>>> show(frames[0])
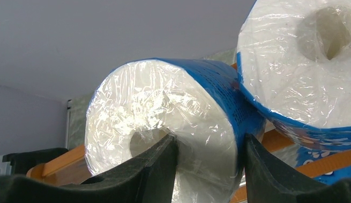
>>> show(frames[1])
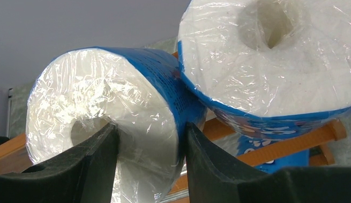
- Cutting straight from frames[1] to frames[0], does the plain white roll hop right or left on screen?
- right
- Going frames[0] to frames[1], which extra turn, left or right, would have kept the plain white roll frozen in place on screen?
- left
